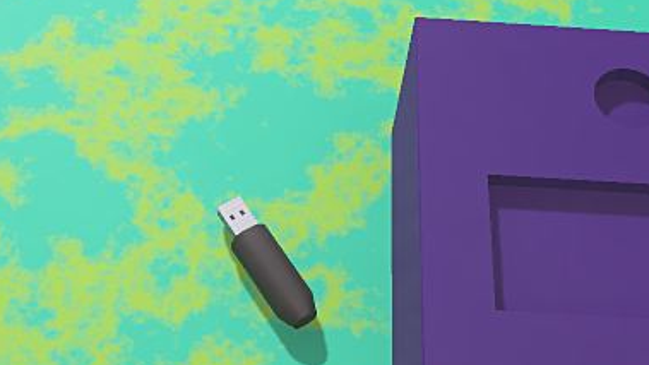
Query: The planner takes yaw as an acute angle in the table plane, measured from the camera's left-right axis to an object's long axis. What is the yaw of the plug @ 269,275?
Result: 57°
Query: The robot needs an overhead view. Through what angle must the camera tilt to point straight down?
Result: 32°
